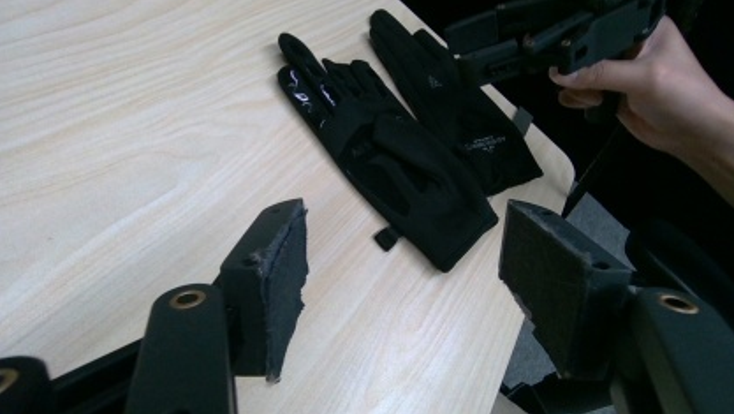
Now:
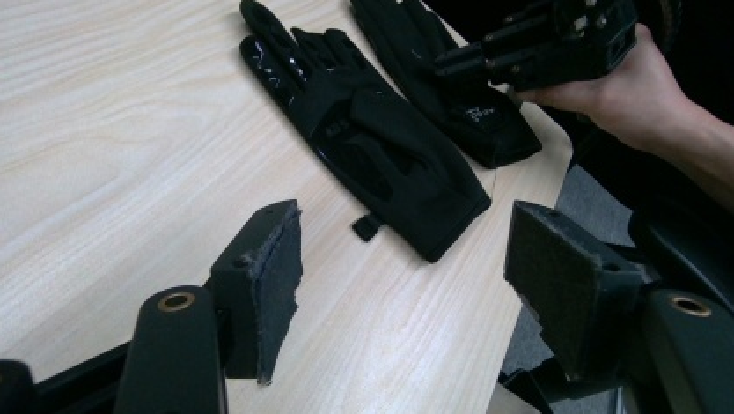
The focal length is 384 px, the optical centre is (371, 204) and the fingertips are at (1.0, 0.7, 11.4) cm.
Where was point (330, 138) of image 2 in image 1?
[355, 158]
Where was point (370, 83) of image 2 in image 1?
[390, 109]
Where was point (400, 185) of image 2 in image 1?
[416, 202]
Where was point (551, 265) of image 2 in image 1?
[543, 263]
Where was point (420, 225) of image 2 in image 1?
[434, 238]
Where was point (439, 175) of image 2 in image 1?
[451, 193]
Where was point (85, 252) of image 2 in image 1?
[149, 250]
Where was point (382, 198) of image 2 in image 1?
[401, 213]
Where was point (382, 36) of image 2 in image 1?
[399, 66]
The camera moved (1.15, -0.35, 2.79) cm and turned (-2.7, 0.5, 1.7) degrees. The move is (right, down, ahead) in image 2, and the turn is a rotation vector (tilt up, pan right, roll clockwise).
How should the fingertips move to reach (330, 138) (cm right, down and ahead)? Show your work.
In image 1: (355, 158)
Lens distortion: small
With the camera's turn undone = (355, 158) rotated by (2.7, -0.5, -1.7) degrees = (350, 140)
Shift in x = 350 − 330 = 20 px
Pixels from centre = 350 − 371 = -21 px
Depth = (focal length × move right − pixels from centre × move ahead) ÷ shift = (384 × 1.15 − (-21) × 2.79) ÷ 20 = (441.6 − (-58.59)) ÷ 20 = 500.19 ÷ 20 = 25.0 cm
Right of the camera = (x − centre x) × depth ÷ focal length = (330 − 371) × 25.0 ÷ 384 = -2.7 cm
Down from the camera = (y − centre y) × depth ÷ focal length = (138 − 204) × 25.0 ÷ 384 = -4.3 cm
From the fingertips = (right, down, depth) − fingertips = (-2.7, -4.3, 25.0) − (1.0, 0.7, 11.4) = (-3.7, -5.0, 13.6) cm
Between the fingers? no
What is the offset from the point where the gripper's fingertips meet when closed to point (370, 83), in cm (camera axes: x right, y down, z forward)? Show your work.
In image 1: (390, 109)
Lens distortion: small
With the camera's turn undone = (390, 109) rotated by (2.7, -0.5, -1.7) degrees = (384, 89)
Shift in x = 384 − 370 = 14 px
Pixels from centre = 384 − 371 = 13 px
Depth = (focal length × move right − pixels from centre × move ahead) ÷ shift = (384 × 1.15 − 13 × 2.79) ÷ 14 = (441.6 − 36.27) ÷ 14 = 405.33 ÷ 14 = 29.0 cm
Right of the camera = (x − centre x) × depth ÷ focal length = (370 − 371) × 29.0 ÷ 384 = -0.1 cm
Down from the camera = (y − centre y) × depth ÷ focal length = (83 − 204) × 29.0 ÷ 384 = -9.1 cm
From the fingertips = (right, down, depth) − fingertips = (-0.1, -9.1, 29.0) − (1.0, 0.7, 11.4) = (-1.1, -9.8, 17.6) cm
Between the fingers? no
